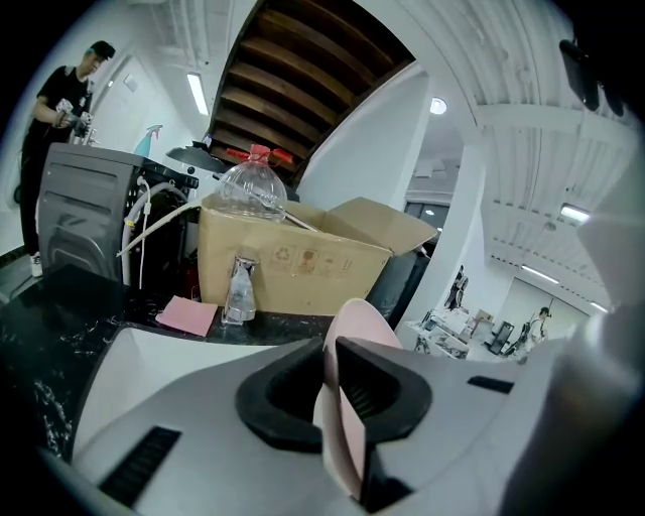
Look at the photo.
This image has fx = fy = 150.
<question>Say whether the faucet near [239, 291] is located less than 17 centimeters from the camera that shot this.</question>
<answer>no</answer>
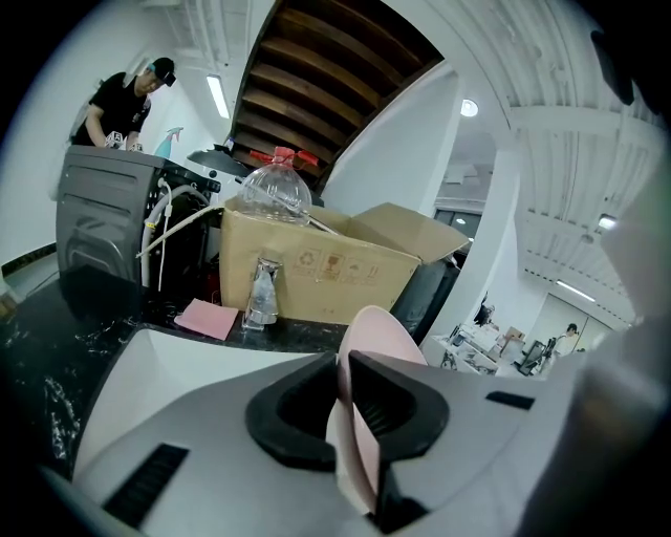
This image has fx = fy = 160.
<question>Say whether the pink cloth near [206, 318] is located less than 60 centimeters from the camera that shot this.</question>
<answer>yes</answer>
